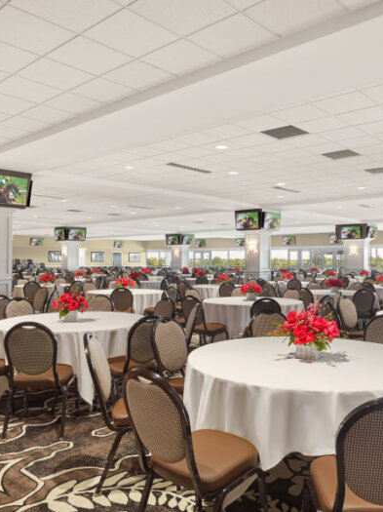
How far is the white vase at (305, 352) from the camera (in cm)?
266.8
